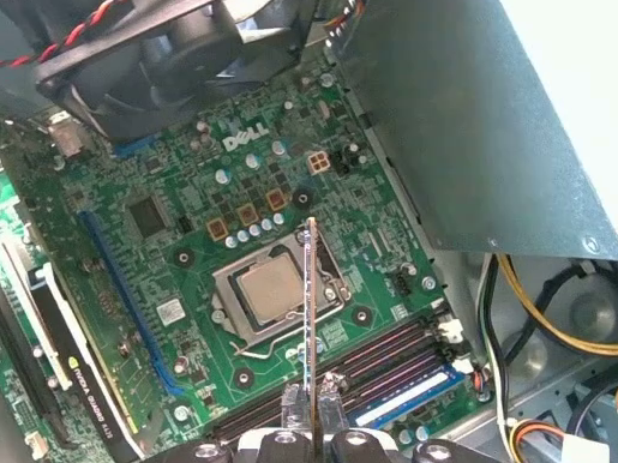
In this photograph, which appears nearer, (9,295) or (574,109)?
(574,109)

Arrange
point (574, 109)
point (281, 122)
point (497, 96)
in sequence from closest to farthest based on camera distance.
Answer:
point (574, 109) → point (497, 96) → point (281, 122)

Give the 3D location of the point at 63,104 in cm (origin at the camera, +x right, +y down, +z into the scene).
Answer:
(-7.6, -3.9, 14.1)

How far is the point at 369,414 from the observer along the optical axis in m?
0.258

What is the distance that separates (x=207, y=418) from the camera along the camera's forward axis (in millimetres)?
263

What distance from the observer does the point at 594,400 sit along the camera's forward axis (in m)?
0.230

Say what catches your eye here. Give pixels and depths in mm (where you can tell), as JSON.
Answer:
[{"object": "processor socket", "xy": [269, 289], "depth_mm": 265}, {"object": "fan", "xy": [177, 34], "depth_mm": 152}, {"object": "blue strip", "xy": [409, 395], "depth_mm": 259}, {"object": "ram", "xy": [310, 299]}, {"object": "power supply", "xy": [523, 83], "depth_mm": 149}]

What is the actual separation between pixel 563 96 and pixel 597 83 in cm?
1.1

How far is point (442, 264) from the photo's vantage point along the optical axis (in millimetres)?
294

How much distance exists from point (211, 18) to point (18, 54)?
6.2 centimetres

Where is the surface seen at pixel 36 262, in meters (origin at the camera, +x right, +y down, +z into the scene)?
(-0.148, 0.017, 0.250)

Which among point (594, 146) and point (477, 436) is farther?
point (477, 436)

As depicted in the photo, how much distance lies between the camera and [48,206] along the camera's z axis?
0.679 ft

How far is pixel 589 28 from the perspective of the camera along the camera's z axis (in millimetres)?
143

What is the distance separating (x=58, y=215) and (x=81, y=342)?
6.3 centimetres

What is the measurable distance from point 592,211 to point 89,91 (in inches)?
6.63

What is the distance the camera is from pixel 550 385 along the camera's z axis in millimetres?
297

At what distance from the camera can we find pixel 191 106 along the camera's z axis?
216 mm
